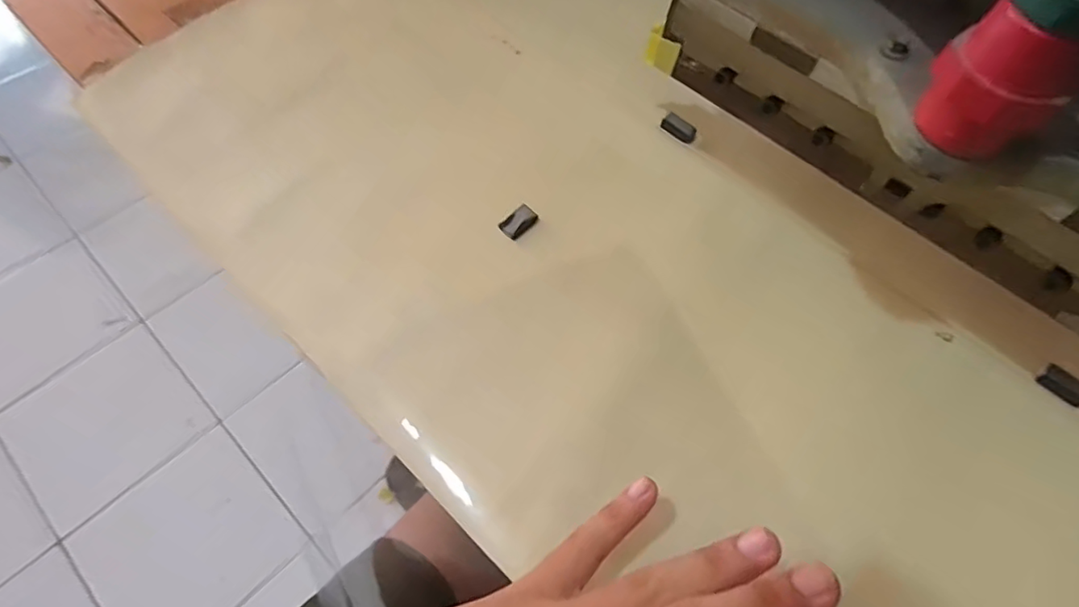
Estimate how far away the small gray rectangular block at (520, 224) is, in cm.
33.8
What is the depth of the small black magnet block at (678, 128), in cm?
38.0
